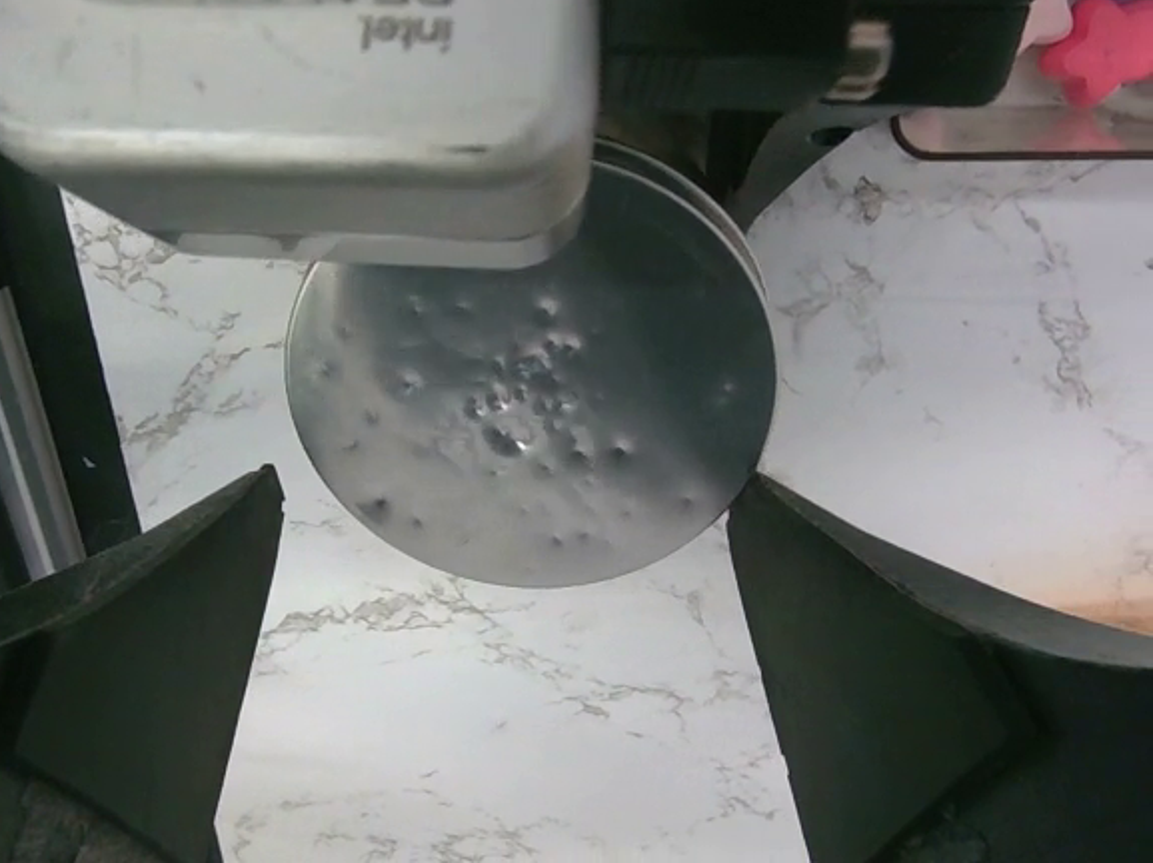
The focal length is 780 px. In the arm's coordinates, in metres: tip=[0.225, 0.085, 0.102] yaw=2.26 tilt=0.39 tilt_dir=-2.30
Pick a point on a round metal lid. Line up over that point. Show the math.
Round metal lid: at (546, 424)
Where the gripper would land: (499, 494)
Error right in the image ≈ 0.009 m
Error up in the image ≈ 0.020 m
Image right, in the arm's axes = (cos(yaw), sin(yaw)) = (cos(2.26), sin(2.26)) = (-0.636, 0.772)
Image up, in the arm's axes = (-sin(yaw), cos(yaw)) = (-0.772, -0.636)
Move = error right · image right + error up · image up = 0.009 · (-0.636, 0.772) + 0.020 · (-0.772, -0.636) = (-0.021, -0.006) m
Target = tip + move = (0.225, 0.085) + (-0.021, -0.006) = (0.204, 0.079) m
Length of the move = √((-0.021)² + (-0.006)²) = 0.022 m
Lined up already (within 0.02 m)? 0.022 ≥ 0.02, so no
